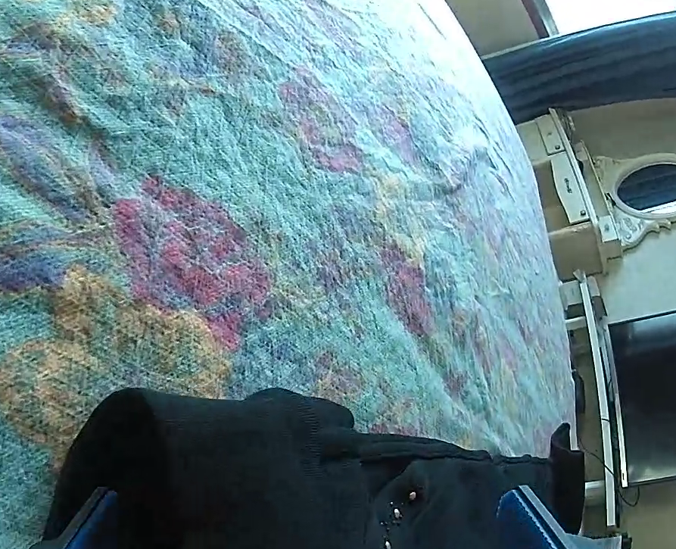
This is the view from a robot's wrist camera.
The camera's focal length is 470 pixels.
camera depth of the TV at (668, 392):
169.4 cm
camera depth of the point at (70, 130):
12.6 cm
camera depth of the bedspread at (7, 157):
10.5 cm
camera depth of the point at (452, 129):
58.5 cm
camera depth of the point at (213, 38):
20.3 cm
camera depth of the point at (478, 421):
36.2 cm
